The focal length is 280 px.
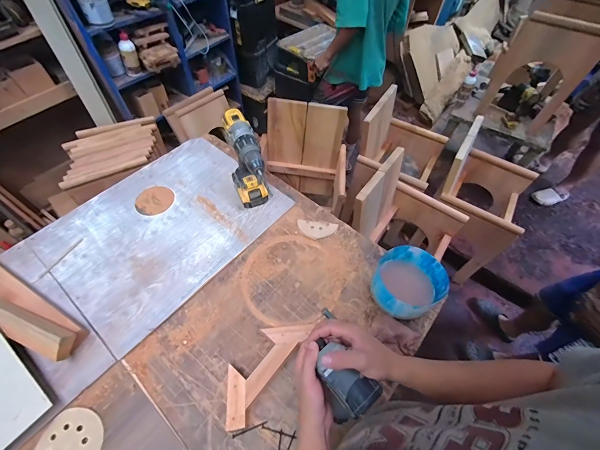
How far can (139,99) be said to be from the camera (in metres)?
1.68

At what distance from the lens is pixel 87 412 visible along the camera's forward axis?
1.875ft

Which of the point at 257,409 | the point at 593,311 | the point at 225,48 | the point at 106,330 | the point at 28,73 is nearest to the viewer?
the point at 257,409

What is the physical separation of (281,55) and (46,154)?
1649mm

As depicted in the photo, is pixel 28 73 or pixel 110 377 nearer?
pixel 110 377

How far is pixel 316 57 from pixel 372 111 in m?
0.44

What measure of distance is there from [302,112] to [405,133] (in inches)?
30.05

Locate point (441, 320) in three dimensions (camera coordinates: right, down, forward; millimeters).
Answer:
(828, 561, 1648)

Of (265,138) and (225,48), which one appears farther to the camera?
(225,48)

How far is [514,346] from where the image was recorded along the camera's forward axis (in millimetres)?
1597

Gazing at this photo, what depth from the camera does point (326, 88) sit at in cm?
171.5

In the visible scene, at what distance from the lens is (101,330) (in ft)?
2.19

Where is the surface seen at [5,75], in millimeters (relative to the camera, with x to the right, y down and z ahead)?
(-1452, -735, 1384)

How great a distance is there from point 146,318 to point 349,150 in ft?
6.08

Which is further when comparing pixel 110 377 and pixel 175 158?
pixel 175 158

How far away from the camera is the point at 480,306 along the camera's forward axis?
5.696 feet

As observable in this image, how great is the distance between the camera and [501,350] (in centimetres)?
156.0

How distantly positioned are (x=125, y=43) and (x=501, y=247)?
2.20 metres

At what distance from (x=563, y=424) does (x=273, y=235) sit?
68.7 centimetres

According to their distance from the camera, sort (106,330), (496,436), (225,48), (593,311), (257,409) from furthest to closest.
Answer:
(225,48) > (593,311) > (106,330) > (257,409) > (496,436)

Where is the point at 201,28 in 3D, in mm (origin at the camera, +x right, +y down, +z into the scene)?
(-631, -1266, 1807)

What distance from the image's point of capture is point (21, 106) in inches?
57.67

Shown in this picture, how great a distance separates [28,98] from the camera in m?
1.48
